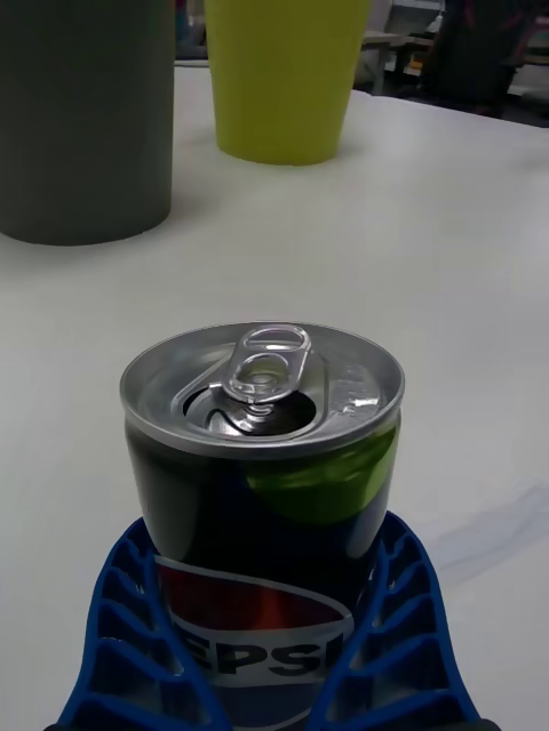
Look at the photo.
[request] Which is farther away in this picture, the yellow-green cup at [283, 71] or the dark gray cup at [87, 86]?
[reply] The yellow-green cup.
